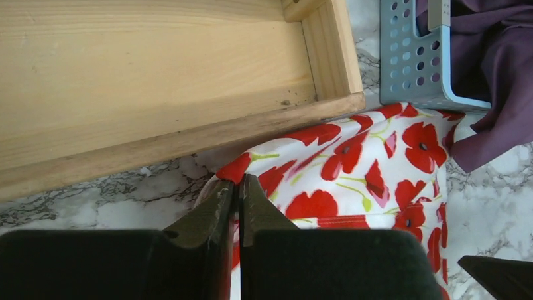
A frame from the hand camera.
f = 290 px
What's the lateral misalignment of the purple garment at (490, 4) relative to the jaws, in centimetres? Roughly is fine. 24 centimetres right.
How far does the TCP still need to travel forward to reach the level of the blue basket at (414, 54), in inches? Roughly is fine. About 6 inches.
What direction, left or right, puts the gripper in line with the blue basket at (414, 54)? Right.
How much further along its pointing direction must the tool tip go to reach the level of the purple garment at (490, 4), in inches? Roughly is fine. About 8 inches.
